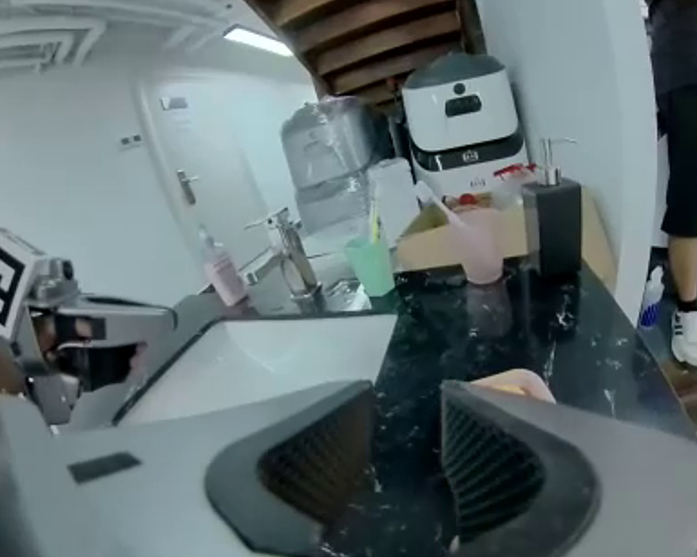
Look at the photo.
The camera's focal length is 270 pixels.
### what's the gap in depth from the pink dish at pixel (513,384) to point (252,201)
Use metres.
About 2.955 m.

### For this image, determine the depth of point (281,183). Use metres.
About 3.596 m.

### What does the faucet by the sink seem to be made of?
Shiny metal

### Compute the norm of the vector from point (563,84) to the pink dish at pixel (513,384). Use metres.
About 0.919 m.

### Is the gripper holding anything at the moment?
No, its jaws are open with nothing held between them.

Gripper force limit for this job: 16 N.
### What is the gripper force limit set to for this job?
16 N

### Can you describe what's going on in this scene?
An open gripper reaches over a dark, marble-patterned counter with a white sink, a faucet, a green cup, a pink cup and pump bottles. Behind the counter are a white-and-black machine and a plastic-wrapped object beneath wooden stairs, with a white door to the left. Another robotic gripper is visible at the left, and a person's leg can be seen at the right.

